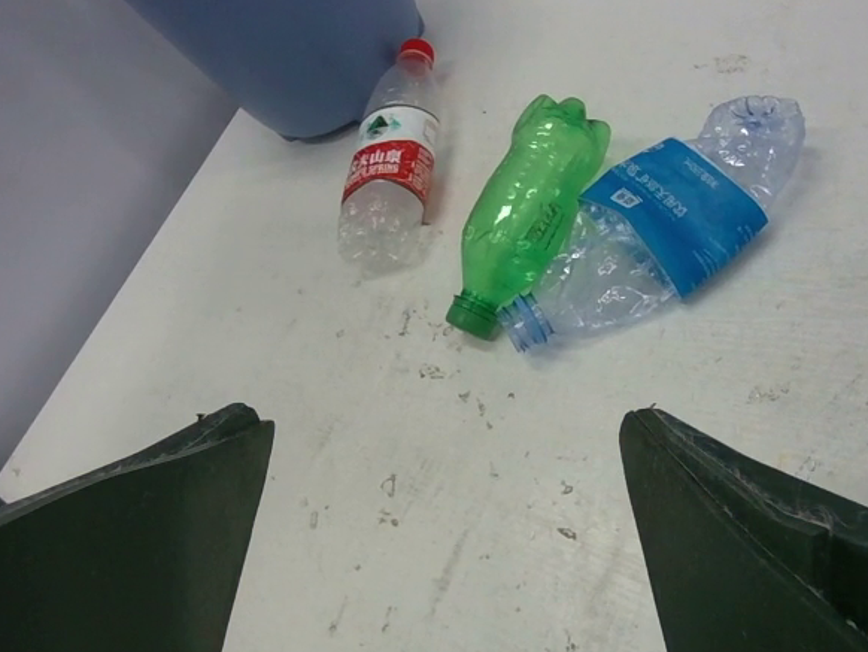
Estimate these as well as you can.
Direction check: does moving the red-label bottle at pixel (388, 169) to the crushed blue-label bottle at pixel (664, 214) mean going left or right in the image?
right

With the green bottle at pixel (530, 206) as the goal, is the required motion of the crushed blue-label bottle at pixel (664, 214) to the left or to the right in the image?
left

